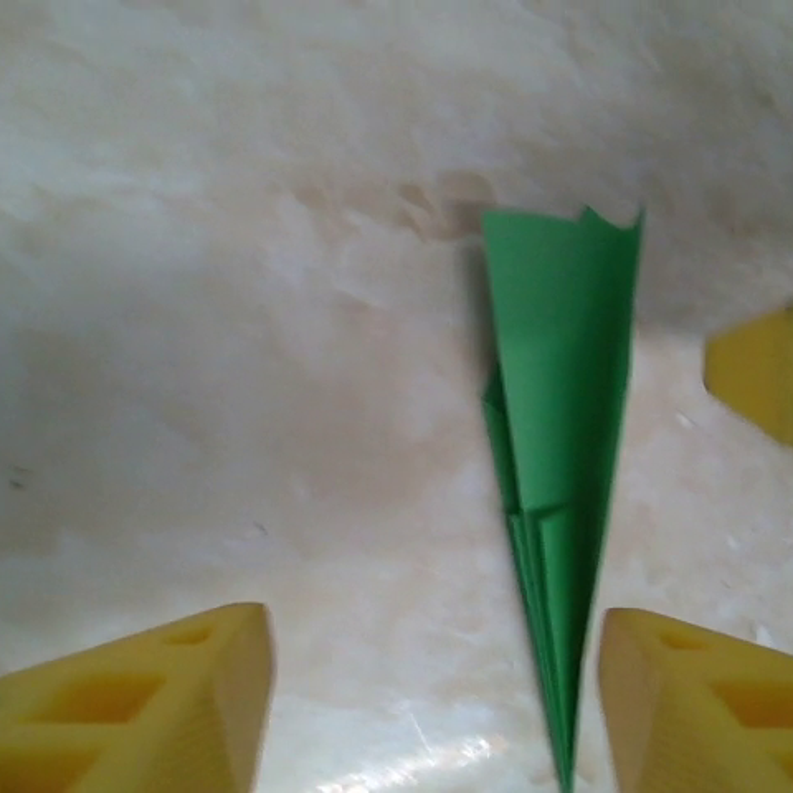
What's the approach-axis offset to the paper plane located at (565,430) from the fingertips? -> Approx. 13.1 cm
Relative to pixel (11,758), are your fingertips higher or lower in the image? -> Higher
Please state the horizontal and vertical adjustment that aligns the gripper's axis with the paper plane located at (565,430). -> Right by 4.6 cm and down by 3.7 cm
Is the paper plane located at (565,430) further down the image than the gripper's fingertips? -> No
